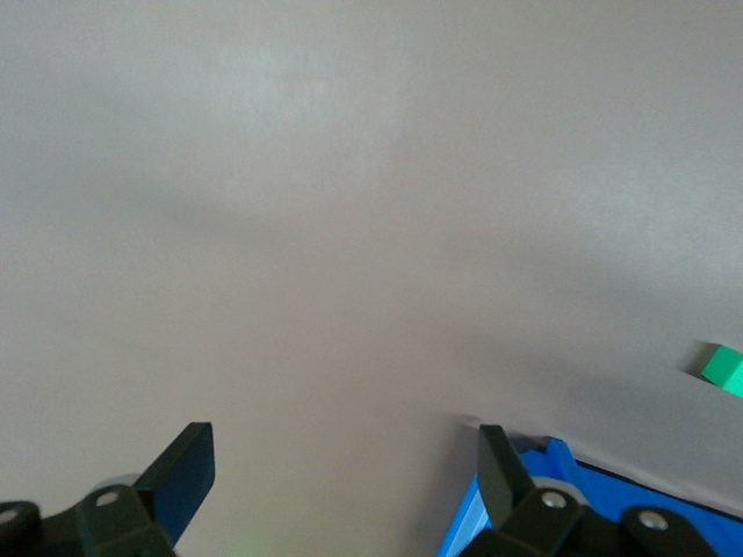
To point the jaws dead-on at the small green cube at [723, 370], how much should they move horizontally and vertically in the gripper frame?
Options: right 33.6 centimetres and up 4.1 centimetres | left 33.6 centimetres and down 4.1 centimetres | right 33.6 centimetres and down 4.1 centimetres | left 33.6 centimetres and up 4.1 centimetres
right 33.6 centimetres and down 4.1 centimetres

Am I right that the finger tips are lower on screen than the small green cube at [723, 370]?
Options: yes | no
yes

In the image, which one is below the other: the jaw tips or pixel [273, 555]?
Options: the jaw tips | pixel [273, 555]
pixel [273, 555]

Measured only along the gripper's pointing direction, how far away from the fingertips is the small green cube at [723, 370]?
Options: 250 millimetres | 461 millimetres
250 millimetres

